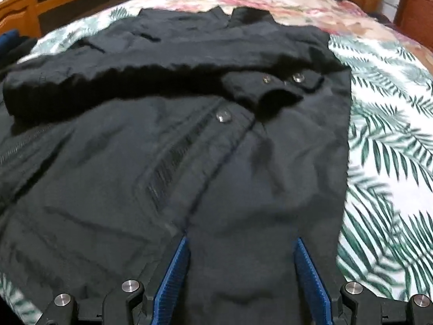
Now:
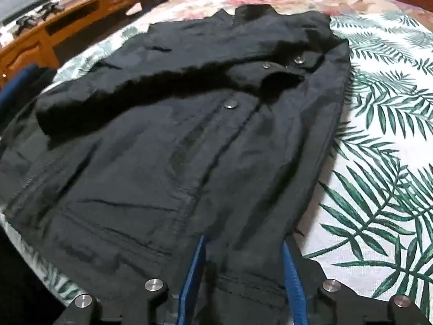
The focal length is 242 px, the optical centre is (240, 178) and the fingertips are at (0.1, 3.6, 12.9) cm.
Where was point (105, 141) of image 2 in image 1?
[76, 136]
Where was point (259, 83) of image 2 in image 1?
[258, 99]
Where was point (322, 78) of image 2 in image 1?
[321, 102]
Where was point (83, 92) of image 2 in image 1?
[59, 72]
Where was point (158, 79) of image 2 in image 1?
[144, 73]
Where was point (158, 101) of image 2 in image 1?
[140, 98]
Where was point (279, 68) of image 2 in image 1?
[280, 85]
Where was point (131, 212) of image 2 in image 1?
[101, 234]
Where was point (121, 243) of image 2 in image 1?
[88, 270]
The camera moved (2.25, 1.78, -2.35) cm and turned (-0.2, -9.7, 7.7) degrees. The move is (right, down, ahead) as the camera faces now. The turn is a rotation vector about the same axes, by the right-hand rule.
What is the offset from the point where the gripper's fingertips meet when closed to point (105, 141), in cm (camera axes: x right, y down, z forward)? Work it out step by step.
In image 1: (76, 136)
Lens distortion: too large to triangulate
Depth ~ 20.5 cm
Right of the camera ~ -13.0 cm
Down from the camera ~ -3.6 cm
From the fingertips = (right, down, depth) - fingertips = (-13.0, -3.6, 20.5) - (0.1, 3.6, 12.9) = (-13.1, -7.2, 7.6) cm
If I closed now, would that point be between the fingertips? no
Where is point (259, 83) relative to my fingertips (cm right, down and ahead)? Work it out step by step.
In image 1: (258, 99)
Lens distortion: small
With the camera's turn undone = (258, 99) rotated by (0.2, 9.7, -7.7) degrees = (289, 92)
Shift in x = 289 - 259 = 30 px
Pixels from centre = 289 - 240 = 49 px
Depth = (focal length * move right - pixels from centre * move ahead) / shift = (242 * 2.25 - 49 * (-2.35)) / 30 = (544.5 - (-115.15)) / 30 = 659.65 / 30 = 22.0 cm
Right of the camera ~ 1.8 cm
Down from the camera ~ -9.1 cm
From the fingertips = (right, down, depth) - fingertips = (1.8, -9.1, 22.0) - (0.1, 3.6, 12.9) = (1.7, -12.7, 9.1) cm
If I closed now, would that point be between the fingertips? no
